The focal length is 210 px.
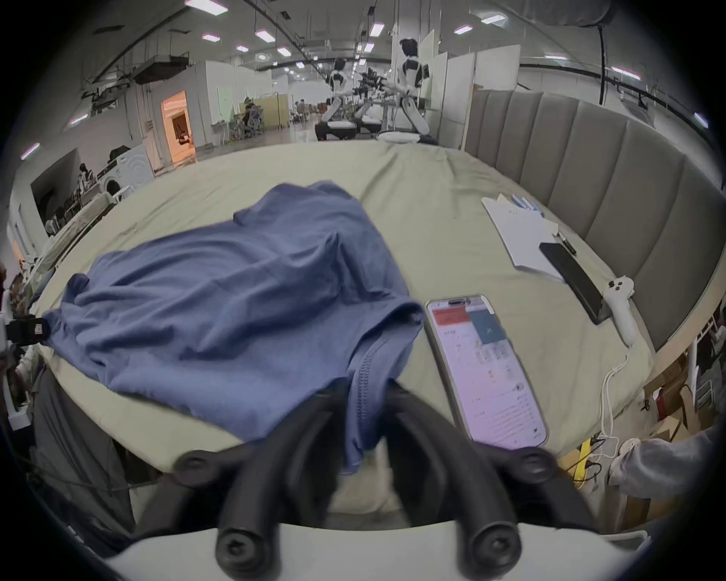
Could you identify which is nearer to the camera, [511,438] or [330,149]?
[511,438]

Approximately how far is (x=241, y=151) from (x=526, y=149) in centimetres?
120.0

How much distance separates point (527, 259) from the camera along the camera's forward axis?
0.832 ft

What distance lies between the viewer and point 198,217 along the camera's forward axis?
31.9 centimetres

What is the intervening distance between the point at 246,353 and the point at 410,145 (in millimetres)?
995

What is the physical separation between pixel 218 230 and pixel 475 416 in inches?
14.48

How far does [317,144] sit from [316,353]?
0.938 meters

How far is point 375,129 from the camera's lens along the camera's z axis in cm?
388.1

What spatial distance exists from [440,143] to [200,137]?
7.043m

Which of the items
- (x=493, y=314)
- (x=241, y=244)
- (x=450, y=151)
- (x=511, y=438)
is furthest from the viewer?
(x=450, y=151)

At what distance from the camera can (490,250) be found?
0.864 feet

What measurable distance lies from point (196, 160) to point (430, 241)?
6.676m

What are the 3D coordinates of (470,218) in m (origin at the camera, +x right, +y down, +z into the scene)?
(0.181, -0.122, 0.321)

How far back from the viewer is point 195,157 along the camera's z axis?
4065 mm

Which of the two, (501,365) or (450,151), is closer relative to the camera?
(501,365)

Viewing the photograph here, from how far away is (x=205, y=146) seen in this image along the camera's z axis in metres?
4.630

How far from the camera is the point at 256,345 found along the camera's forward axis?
14.0 centimetres

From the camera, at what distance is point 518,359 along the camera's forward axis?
15.2 centimetres

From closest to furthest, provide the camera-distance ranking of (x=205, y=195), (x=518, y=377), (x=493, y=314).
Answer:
(x=518, y=377)
(x=493, y=314)
(x=205, y=195)

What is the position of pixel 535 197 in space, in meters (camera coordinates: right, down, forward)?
(0.511, -0.276, 0.463)

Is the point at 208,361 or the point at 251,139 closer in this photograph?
the point at 208,361

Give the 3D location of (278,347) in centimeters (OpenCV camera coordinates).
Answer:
(-6.0, 4.0, 14.1)

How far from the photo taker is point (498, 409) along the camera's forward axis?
0.405ft
